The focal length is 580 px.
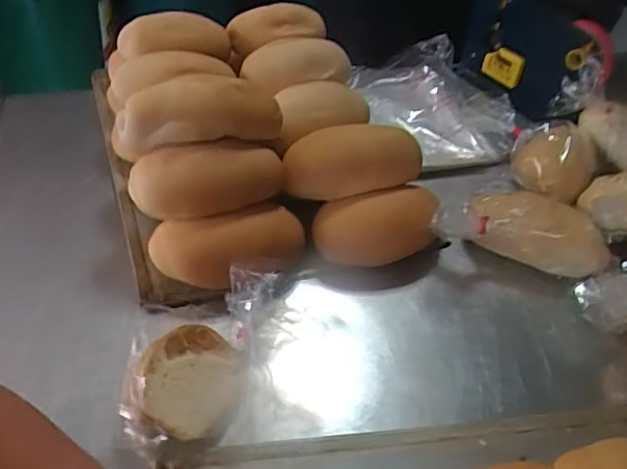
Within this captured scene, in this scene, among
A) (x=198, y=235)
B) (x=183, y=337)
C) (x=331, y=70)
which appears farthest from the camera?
(x=331, y=70)

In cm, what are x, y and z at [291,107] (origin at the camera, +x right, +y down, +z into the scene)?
(-2.4, -13.5, 61.2)

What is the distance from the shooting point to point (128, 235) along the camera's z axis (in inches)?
23.12

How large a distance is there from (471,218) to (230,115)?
0.822 feet

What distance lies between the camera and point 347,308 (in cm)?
53.2

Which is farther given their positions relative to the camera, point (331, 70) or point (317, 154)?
point (331, 70)

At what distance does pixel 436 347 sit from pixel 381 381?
6.6 centimetres

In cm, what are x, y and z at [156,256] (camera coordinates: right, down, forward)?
(-14.5, 2.1, 53.3)

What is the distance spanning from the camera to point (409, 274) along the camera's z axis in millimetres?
580

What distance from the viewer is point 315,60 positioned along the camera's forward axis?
2.179 ft

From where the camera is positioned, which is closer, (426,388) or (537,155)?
(426,388)

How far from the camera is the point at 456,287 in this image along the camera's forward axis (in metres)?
0.582

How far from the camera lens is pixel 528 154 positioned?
0.684 metres

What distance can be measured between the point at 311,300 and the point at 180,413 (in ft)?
0.527

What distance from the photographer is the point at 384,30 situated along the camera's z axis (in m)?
1.298

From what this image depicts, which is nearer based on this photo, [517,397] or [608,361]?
[517,397]

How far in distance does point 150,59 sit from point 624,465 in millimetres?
594

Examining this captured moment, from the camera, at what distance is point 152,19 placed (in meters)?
0.677

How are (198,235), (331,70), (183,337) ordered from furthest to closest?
(331,70)
(198,235)
(183,337)

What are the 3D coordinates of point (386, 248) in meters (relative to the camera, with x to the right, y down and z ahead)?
(0.073, 0.014, 0.575)

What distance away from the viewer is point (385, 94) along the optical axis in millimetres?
802

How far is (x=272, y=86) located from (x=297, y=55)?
0.089m

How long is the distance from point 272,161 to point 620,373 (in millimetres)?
374
